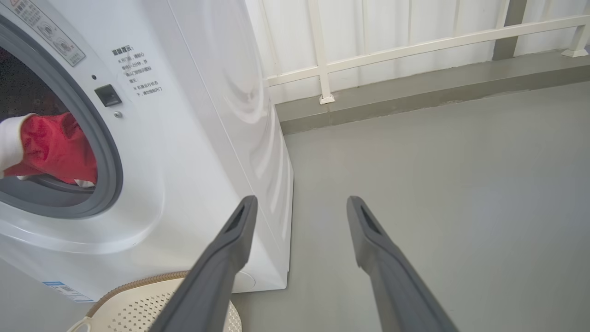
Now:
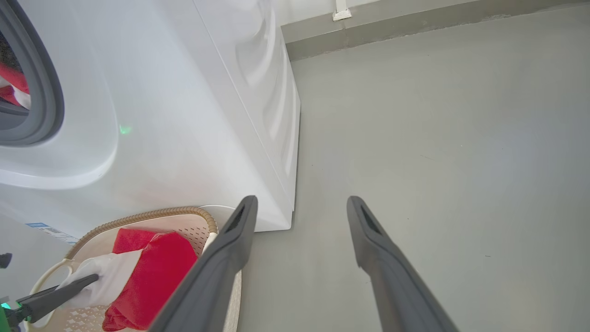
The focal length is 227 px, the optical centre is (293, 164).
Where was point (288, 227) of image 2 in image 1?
[284, 286]
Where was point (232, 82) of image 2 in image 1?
[247, 177]
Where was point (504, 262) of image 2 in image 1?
[463, 314]
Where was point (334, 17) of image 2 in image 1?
[321, 101]
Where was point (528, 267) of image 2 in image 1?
[483, 318]
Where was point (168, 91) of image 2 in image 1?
[206, 189]
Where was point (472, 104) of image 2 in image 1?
[433, 176]
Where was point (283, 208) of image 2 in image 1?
[279, 268]
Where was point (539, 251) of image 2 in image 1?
[491, 304]
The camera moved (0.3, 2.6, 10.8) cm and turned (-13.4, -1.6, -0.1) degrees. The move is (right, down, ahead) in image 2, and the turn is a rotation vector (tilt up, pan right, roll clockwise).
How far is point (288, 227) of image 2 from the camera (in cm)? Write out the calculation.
Same point in image 1: (284, 286)
Lens distortion: small
Without the rotation = (284, 286) rotated by (13.4, 1.6, 0.1) degrees = (291, 224)
Parallax in x = 291 − 288 = 3 px, too small to triangulate
Estimated depth ≈ 41.1 cm
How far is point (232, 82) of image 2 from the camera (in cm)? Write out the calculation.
Same point in image 1: (247, 177)
Lens distortion: small
Without the rotation = (247, 177) rotated by (13.4, 1.6, 0.1) degrees = (253, 123)
Parallax in y = 123 − 82 = 41 px
Pixels from centre = 123 − 164 = -41 px
Depth = (focal length × move down − pixels from centre × move ahead) / parallax = (227 × 2.6 − (-41) × 10.8) / 41 = (590.2 − (-442.8)) / 41 = 1033 / 41 = 25.2 cm
